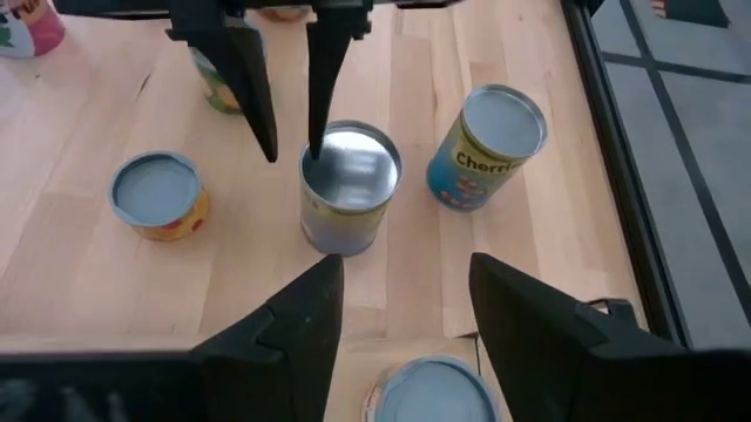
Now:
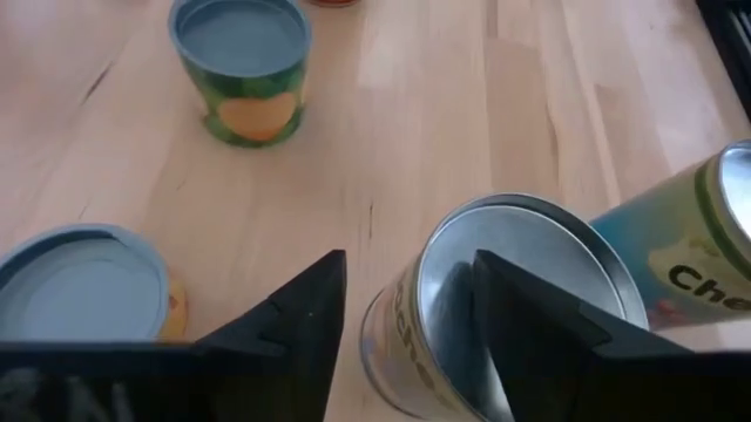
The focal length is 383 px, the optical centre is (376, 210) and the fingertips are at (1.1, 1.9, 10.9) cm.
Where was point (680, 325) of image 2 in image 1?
[477, 190]
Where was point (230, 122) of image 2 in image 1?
[224, 98]
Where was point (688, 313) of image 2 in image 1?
[473, 180]
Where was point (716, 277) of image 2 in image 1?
[469, 153]
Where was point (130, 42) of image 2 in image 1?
[161, 56]
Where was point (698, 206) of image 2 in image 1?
[460, 122]
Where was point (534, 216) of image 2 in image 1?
[363, 134]
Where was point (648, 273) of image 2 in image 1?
[452, 160]
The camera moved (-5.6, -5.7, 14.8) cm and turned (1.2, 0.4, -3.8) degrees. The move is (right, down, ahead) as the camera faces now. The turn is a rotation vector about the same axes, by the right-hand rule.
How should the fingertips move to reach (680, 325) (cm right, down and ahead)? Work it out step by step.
Match in image 1: (477, 190)
Lens distortion: small
Without the rotation = (477, 190) rotated by (-1.2, -0.4, 3.8) degrees = (475, 205)
Parallax in x = 475 - 680 = -205 px
Pixels from centre = 475 - 376 = 99 px
Depth = (focal length · move right - pixels from centre · move ahead) / parallax = (383 · (-5.6) - 99 · 14.8) / (-205) = (-2144.8 - 1465.2) / (-205) = -3610 / (-205) = 17.6 cm
Right of the camera ≈ 14.2 cm
Down from the camera ≈ 5.4 cm
From the fingertips = (right, down, depth) - fingertips = (14.2, 5.4, 17.6) - (1.1, 1.9, 10.9) = (13.1, 3.5, 6.7) cm
Would the fingertips close on that exact spot? no
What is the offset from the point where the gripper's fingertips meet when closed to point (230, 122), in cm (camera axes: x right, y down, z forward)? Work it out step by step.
Match in image 1: (224, 98)
Lens distortion: small, but the point shifts too little to triangulate reliably
Depth ≈ 19.6 cm
Right of the camera = (x - centre x) · depth / focal length = (230 - 376) · 19.6 / 383 = -7.5 cm
Down from the camera = (y - centre y) · depth / focal length = (122 - 210) · 19.6 / 383 = -4.5 cm
From the fingertips = (right, down, depth) - fingertips = (-7.5, -4.5, 19.6) - (1.1, 1.9, 10.9) = (-8.6, -6.4, 8.7) cm
Would the fingertips close on that exact spot? no
